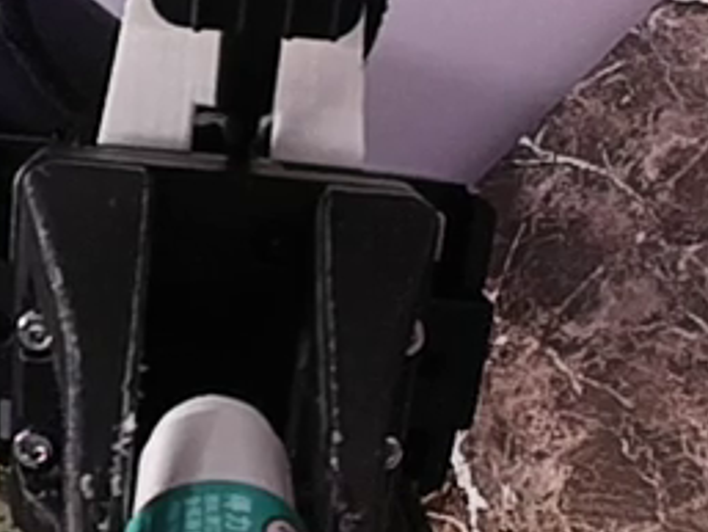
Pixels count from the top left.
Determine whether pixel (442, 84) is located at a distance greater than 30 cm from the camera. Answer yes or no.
yes
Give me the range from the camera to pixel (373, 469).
approx. 10.8 cm
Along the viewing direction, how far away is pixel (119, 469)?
approx. 9.9 cm
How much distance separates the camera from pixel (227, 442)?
approx. 11.4 cm
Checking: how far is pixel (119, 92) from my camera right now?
approx. 17.5 cm
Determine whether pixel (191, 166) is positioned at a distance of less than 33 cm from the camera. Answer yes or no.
yes
